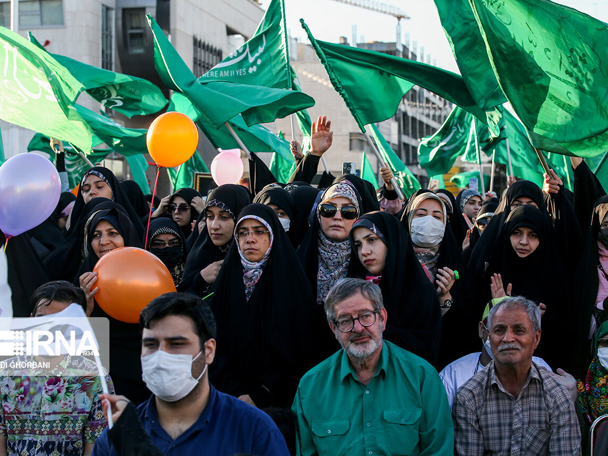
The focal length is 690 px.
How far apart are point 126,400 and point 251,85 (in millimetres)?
5197

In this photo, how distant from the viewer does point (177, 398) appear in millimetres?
2428

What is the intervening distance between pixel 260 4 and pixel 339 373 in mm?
42612

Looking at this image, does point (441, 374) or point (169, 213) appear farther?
point (169, 213)

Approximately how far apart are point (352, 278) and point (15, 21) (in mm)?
7249

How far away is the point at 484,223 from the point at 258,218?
2991 mm

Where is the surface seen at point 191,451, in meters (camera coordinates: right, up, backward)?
(-0.40, -0.79, -2.42)

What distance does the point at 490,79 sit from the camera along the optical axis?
480 cm

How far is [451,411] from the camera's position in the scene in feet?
10.7

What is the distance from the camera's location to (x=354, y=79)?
5.83 meters

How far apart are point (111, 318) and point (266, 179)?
2.88 m

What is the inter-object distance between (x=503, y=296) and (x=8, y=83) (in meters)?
4.85

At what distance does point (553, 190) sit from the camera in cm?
468

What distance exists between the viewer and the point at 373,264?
146 inches

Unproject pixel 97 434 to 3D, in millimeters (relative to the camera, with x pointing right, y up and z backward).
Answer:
(-883, -884, -2936)

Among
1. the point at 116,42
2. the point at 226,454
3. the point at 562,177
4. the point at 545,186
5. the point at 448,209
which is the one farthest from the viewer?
the point at 116,42

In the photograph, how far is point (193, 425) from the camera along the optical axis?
2449 millimetres

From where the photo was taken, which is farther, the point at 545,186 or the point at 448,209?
the point at 448,209

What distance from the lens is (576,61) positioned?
419cm

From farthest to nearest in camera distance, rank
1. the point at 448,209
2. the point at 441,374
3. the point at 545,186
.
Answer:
1. the point at 448,209
2. the point at 545,186
3. the point at 441,374

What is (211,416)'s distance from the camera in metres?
2.47

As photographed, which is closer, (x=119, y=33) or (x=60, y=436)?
(x=60, y=436)

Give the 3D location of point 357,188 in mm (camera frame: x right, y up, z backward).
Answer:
(404, 294, -5133)
